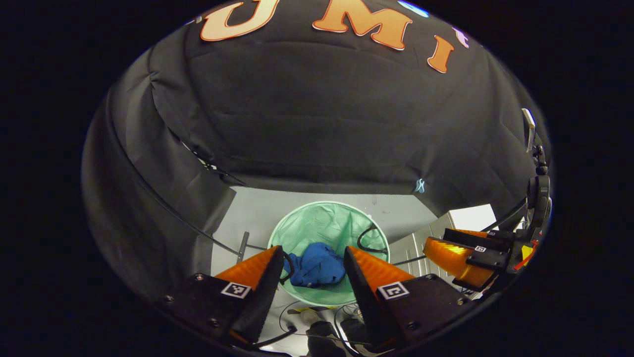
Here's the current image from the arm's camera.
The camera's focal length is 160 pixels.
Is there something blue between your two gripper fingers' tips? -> Yes, there is.
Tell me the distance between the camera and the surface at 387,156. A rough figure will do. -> 75 centimeters
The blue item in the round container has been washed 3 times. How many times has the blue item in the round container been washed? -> It has been washed 3 times.
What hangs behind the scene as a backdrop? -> Dark black fabric
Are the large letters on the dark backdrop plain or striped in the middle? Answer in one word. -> Plain
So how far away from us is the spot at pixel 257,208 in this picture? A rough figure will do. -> 87 centimeters
